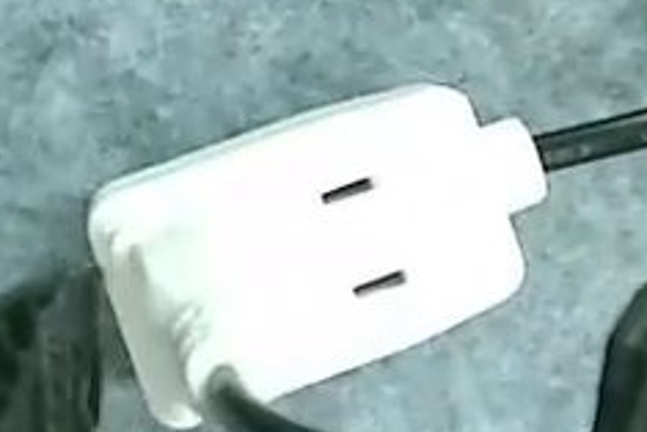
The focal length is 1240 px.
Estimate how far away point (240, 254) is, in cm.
14.6
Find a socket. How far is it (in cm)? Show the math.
Pixel: (309, 232)
Edges: (116, 319), (541, 166)
Size in the image = √((541 - 116)² + (319 - 166)²) = 452 px
Actual size ≈ 5.6 cm
Distance from the camera = focal length × actual size / size in the image = 1240 × 5.6 / 452 = 15.4 cm
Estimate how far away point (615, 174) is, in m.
0.173
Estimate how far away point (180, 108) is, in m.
0.167
